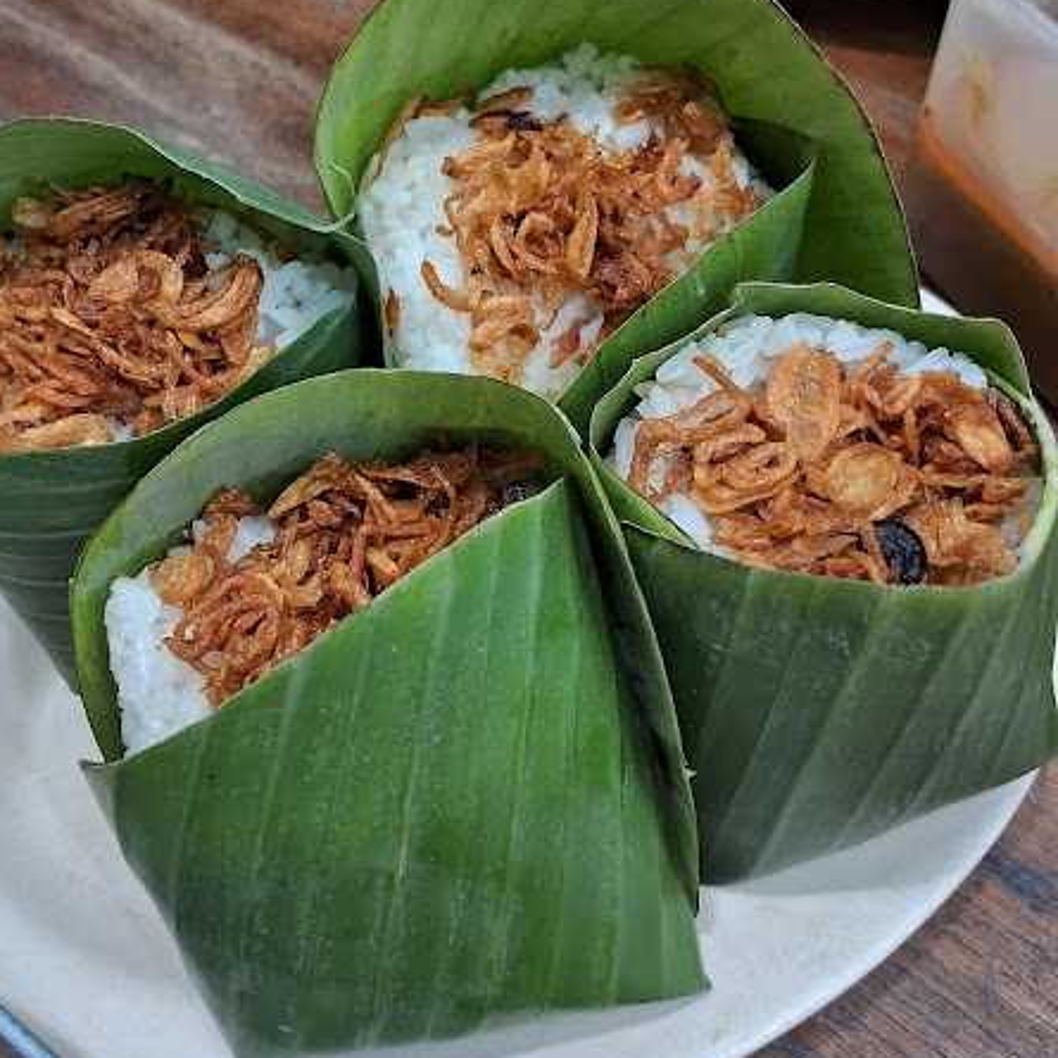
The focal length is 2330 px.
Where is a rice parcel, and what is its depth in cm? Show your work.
Position in the image: (286, 576)
Endpoints: (115, 676), (509, 452)
Apparent size = sqrt((509 - 115)^2 + (676 - 452)^2) = 453 px
Real size ≈ 7.3 cm
Distance from the camera = focal length * real size / apparent size = 2330 * 7.3 / 453 = 37.5 cm
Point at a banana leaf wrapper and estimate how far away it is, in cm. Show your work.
Position in the image: (412, 757)
Endpoints: (350, 376), (455, 1033)
Apparent size = sqrt((455 - 350)^2 + (1033 - 376)^2) = 665 px
Real size ≈ 10.1 cm
Distance from the camera = focal length * real size / apparent size = 2330 * 10.1 / 665 = 35.4 cm
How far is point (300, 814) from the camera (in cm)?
34.7
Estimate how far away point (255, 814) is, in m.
0.347
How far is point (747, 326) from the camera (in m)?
0.394
